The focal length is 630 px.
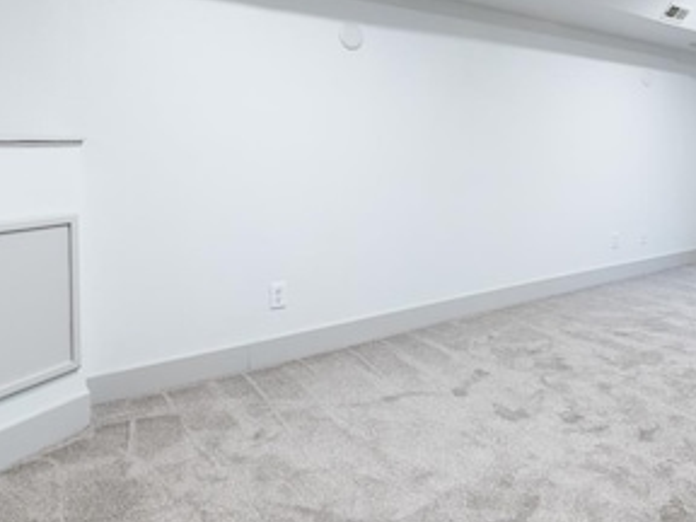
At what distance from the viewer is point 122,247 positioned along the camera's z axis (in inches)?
130

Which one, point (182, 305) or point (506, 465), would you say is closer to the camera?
point (506, 465)

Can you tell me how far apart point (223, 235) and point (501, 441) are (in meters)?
1.77

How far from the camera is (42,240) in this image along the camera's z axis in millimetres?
2889

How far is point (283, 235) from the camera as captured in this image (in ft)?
12.1

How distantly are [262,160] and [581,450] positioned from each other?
2176 mm

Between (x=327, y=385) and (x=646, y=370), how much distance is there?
1649mm

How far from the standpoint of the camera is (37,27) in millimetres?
3012

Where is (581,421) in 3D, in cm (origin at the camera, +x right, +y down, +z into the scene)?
(101, 70, 268)

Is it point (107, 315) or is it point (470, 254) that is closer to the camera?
point (107, 315)

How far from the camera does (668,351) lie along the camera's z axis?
135 inches

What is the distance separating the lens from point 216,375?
3571mm

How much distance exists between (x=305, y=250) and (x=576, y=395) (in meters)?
1.69

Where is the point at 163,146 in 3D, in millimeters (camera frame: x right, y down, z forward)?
(-835, -571, 3323)

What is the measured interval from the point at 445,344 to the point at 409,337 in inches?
11.1

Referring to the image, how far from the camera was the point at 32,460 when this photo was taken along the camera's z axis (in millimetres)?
2836

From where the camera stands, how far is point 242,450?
9.00 ft

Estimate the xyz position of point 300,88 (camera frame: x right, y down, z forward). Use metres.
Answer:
(-0.23, -0.97, 3.61)

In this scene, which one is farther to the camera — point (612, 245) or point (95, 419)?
point (612, 245)

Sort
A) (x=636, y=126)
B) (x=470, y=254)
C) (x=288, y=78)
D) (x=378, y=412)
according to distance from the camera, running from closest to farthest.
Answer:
(x=378, y=412) < (x=288, y=78) < (x=470, y=254) < (x=636, y=126)

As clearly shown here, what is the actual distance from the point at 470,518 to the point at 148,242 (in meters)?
2.03

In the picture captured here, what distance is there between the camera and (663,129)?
5437 mm

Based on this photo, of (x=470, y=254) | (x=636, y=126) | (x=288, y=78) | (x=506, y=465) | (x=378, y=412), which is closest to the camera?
(x=506, y=465)
